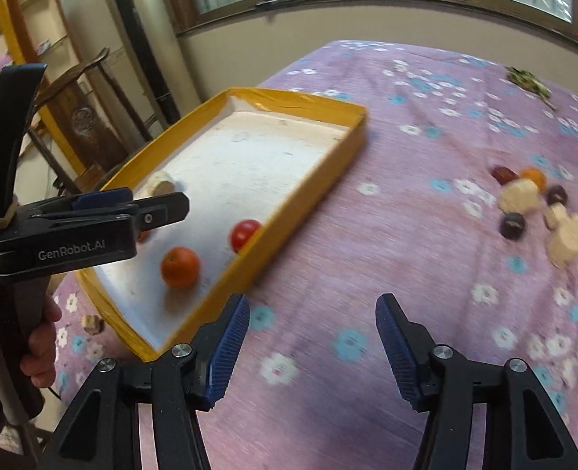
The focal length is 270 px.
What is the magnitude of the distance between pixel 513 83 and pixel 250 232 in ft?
1.876

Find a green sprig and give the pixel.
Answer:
[529,81]

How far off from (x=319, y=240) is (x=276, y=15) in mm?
1502

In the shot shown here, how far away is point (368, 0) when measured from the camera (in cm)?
84.5

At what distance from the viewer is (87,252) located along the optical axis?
0.099 m

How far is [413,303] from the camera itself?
0.169 m

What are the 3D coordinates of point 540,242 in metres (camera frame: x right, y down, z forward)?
(0.218, 0.008, 0.159)

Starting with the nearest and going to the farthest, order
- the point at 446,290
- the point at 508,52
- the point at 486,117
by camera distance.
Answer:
the point at 446,290 < the point at 486,117 < the point at 508,52

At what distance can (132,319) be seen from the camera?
0.678 ft

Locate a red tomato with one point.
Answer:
(244, 234)

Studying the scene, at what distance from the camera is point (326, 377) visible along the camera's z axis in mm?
153

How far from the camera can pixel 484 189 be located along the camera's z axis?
208mm

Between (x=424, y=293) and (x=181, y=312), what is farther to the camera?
(x=181, y=312)

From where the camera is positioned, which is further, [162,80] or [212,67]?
[212,67]

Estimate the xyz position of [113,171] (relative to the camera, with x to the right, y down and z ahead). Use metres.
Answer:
(-0.600, -0.206, 0.756)

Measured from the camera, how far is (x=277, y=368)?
0.538ft

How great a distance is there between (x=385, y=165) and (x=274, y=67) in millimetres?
1504

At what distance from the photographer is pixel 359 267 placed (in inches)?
7.73

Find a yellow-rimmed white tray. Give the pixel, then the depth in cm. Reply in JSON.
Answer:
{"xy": [293, 216], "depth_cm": 21.4}

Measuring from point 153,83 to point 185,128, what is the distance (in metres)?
1.586
